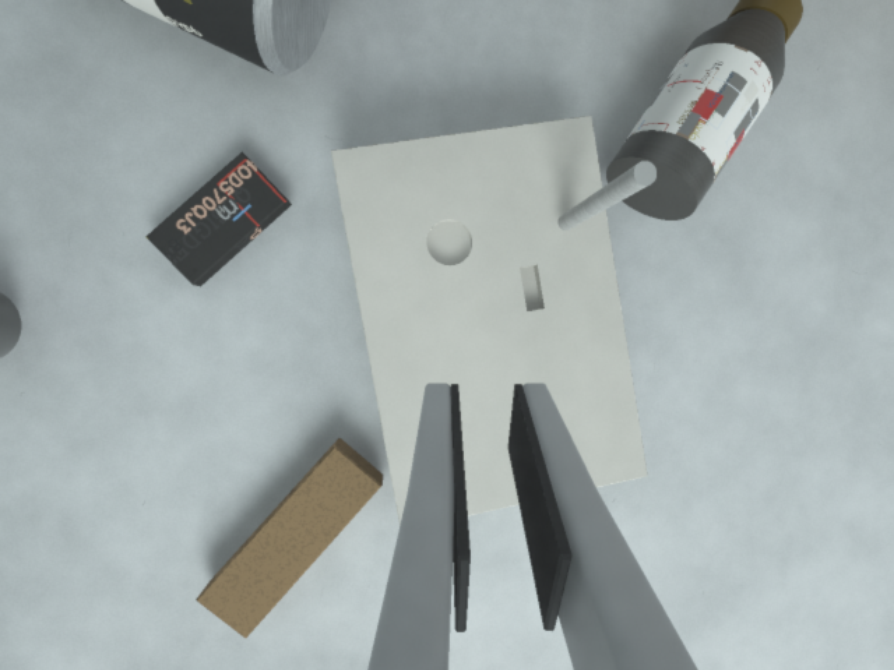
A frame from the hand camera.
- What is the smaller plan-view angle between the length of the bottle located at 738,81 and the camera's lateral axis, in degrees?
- 56 degrees.
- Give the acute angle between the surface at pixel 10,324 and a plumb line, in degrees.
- 14 degrees.
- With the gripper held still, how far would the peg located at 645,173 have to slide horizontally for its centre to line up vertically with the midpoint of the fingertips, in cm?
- 9 cm.
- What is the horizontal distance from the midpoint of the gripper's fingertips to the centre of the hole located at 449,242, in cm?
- 6 cm.
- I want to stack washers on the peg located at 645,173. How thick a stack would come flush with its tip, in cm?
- 6 cm.
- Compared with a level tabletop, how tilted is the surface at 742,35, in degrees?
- 27 degrees.
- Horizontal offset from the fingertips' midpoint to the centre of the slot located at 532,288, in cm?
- 5 cm.
